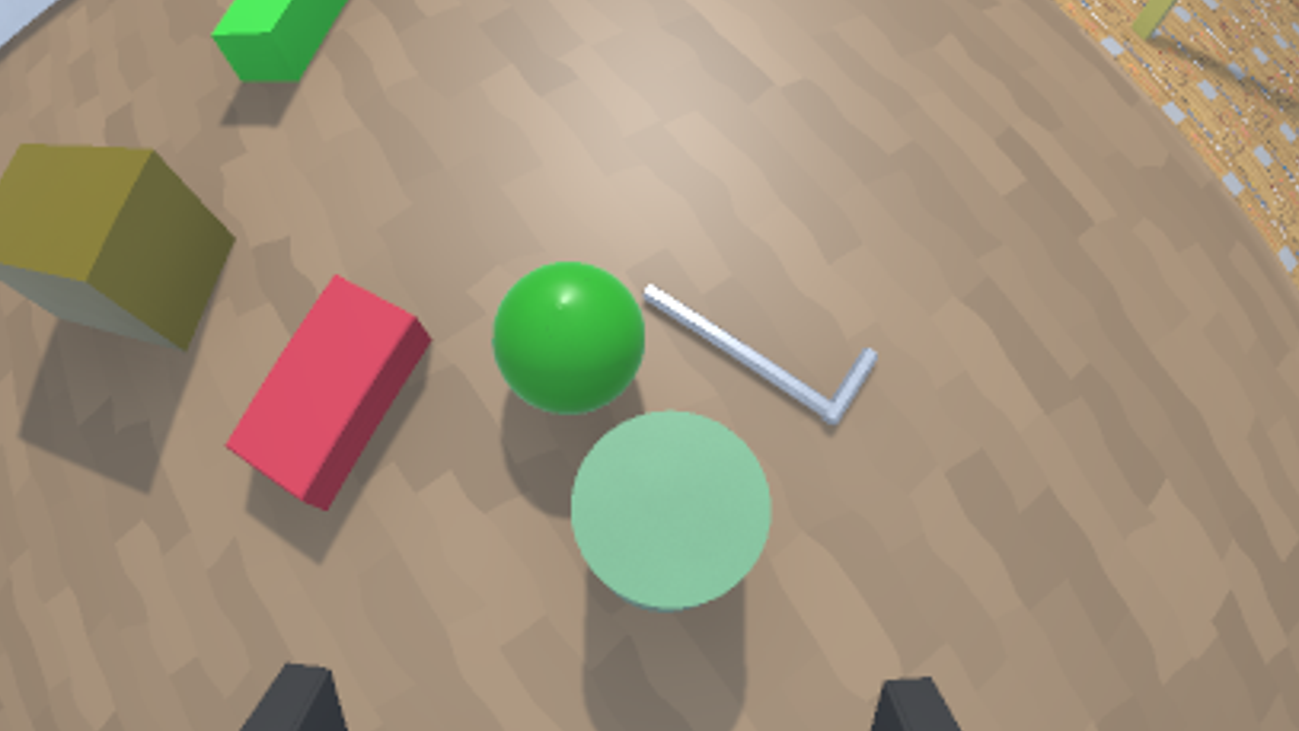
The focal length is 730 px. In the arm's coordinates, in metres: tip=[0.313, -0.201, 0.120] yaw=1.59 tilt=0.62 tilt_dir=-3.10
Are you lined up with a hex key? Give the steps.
Hex key: at (767, 365)
Going straight down, the gripper lands at: (620, 684)
Offset right in the picture ≈ 0.040 m
Offset up in the picture ≈ 0.087 m
Picture right, in the arm's axes = (cos(yaw), sin(yaw)) = (cos(1.59), sin(1.59)) = (-0.019, 1.000)
Picture up, in the arm's axes = (-sin(yaw), cos(yaw)) = (-1.000, -0.019)
Move = offset right × picture right + offset up × picture up = 0.040 × (-0.019, 1.000) + 0.087 × (-1.000, -0.019) = (-0.088, 0.038) m
Target = tip + move = (0.313, -0.201) + (-0.088, 0.038) = (0.225, -0.163) m
Length of the move = √((-0.088)² + 0.038²) = 0.096 m
Lined up (within 0.02 m)? 0.096 ≥ 0.02, so no
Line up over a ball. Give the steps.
Ball: at (569, 336)
Going straight down, the gripper lands at: (620, 684)
Offset right in the picture ≈ -0.011 m
Offset up in the picture ≈ 0.081 m
Picture right, in the arm's axes = (cos(yaw), sin(yaw)) = (cos(1.59), sin(1.59)) = (-0.019, 1.000)
Picture up, in the arm's axes = (-sin(yaw), cos(yaw)) = (-1.000, -0.019)
Move = offset right × picture right + offset up × picture up = -0.011 × (-0.019, 1.000) + 0.081 × (-1.000, -0.019) = (-0.081, -0.013) m
Target = tip + move = (0.313, -0.201) + (-0.081, -0.013) = (0.232, -0.214) m
Length of the move = √((-0.081)² + (-0.013)²) = 0.082 m
Already lined up (within 0.02 m)? 0.082 ≥ 0.02, so no
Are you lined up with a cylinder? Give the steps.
Cylinder: at (671, 509)
Going straight down, the gripper lands at: (620, 684)
Offset right in the picture ≈ 0.012 m
Offset up in the picture ≈ 0.040 m
Picture right, in the arm's axes = (cos(yaw), sin(yaw)) = (cos(1.59), sin(1.59)) = (-0.019, 1.000)
Picture up, in the arm's axes = (-sin(yaw), cos(yaw)) = (-1.000, -0.019)
Move = offset right × picture right + offset up × picture up = 0.012 × (-0.019, 1.000) + 0.040 × (-1.000, -0.019) = (-0.040, 0.011) m
Target = tip + move = (0.313, -0.201) + (-0.040, 0.011) = (0.273, -0.190) m
Length of the move = √((-0.040)² + 0.011²) = 0.041 m
Lined up (within 0.02 m)? 0.041 ≥ 0.02, so no
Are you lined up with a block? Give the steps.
Block: at (330, 391)
Going straight down, the gripper lands at: (620, 684)
Offset right in the picture ≈ -0.080 m
Offset up in the picture ≈ 0.075 m
Picture right, in the arm's axes = (cos(yaw), sin(yaw)) = (cos(1.59), sin(1.59)) = (-0.019, 1.000)
Picture up, in the arm's axes = (-sin(yaw), cos(yaw)) = (-1.000, -0.019)
Move = offset right × picture right + offset up × picture up = -0.080 × (-0.019, 1.000) + 0.075 × (-1.000, -0.019) = (-0.073, -0.081) m
Target = tip + move = (0.313, -0.201) + (-0.073, -0.081) = (0.240, -0.282) m
Length of the move = √((-0.073)² + (-0.081)²) = 0.109 m
Lined up (within 0.02 m)? 0.109 ≥ 0.02, so no
